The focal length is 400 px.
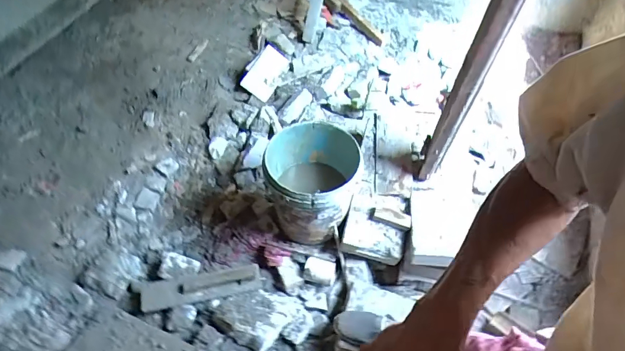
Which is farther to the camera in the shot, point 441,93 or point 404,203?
point 441,93

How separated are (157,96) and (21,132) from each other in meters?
0.688

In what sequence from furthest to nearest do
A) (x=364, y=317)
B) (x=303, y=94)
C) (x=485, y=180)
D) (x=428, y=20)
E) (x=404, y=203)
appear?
1. (x=428, y=20)
2. (x=303, y=94)
3. (x=485, y=180)
4. (x=404, y=203)
5. (x=364, y=317)

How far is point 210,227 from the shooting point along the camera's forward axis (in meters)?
1.647

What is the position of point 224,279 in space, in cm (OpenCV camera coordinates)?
(-31.1, 36.9, 142.1)

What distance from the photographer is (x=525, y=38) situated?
2.452 m

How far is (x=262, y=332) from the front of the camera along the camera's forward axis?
1353mm

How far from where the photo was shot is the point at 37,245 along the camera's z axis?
1.555m

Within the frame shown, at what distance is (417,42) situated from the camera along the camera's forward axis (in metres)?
2.610

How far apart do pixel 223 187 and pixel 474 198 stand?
1.093 meters

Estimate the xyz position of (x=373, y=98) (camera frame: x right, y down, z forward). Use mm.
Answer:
(311, -389, 2038)

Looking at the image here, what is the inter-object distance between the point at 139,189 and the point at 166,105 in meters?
0.550

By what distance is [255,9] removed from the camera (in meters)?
2.735

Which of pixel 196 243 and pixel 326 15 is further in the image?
pixel 326 15

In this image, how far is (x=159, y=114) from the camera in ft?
6.518

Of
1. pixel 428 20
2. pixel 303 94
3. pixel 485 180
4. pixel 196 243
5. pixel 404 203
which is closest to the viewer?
pixel 404 203

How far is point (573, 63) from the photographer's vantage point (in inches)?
12.75

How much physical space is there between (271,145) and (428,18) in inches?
71.10

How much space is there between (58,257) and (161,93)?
0.942m

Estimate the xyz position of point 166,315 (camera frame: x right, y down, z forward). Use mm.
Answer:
(-506, 486, 1390)

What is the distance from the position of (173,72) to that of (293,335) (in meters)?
1.545

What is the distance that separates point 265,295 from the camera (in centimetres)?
146.0

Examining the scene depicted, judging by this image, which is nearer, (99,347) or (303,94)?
(99,347)
